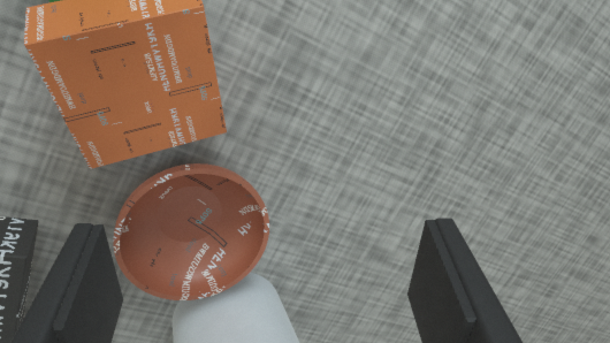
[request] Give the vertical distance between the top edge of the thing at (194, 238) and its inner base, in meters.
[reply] 0.027
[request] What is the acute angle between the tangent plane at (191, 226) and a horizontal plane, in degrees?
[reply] 0
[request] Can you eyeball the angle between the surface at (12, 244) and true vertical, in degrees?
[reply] 0
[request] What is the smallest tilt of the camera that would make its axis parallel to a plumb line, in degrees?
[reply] 33
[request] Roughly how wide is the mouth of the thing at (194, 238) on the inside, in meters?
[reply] 0.088
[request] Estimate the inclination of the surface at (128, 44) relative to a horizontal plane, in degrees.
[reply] 22
